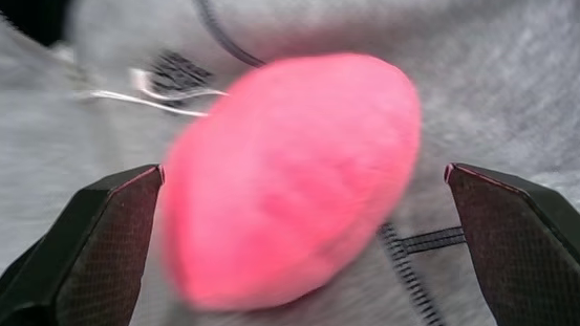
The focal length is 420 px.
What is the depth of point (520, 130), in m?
0.14
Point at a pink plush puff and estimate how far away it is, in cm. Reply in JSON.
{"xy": [282, 181], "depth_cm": 9.8}
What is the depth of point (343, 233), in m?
0.10
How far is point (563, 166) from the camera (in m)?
0.13
